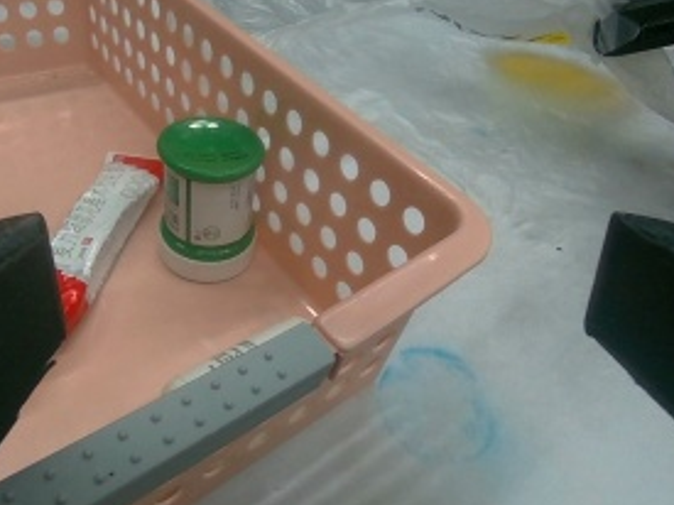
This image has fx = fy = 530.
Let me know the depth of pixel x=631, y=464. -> Estimated at 20.1 centimeters.
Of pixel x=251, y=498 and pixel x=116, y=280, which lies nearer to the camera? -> Pretty sure it's pixel x=251, y=498.
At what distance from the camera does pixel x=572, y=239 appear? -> The depth is 28.8 centimeters.
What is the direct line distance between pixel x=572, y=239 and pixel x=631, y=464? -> ~12.3 centimeters
